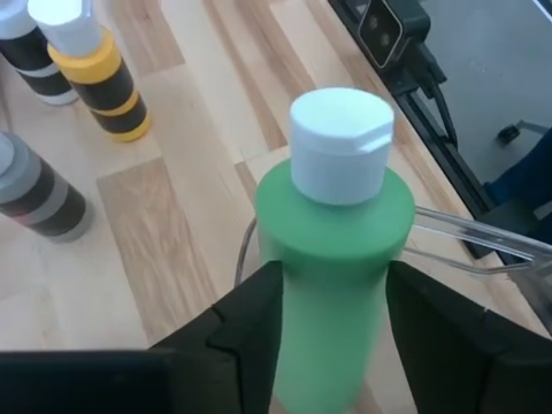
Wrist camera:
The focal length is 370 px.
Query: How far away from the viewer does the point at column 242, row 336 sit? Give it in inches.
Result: 2.5
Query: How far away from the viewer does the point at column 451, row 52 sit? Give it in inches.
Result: 54.4
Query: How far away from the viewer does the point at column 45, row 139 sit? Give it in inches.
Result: 10.9
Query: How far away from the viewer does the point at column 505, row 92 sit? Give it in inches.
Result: 51.7
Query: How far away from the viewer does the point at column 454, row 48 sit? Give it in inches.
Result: 54.7
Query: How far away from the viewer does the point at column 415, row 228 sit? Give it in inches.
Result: 10.1
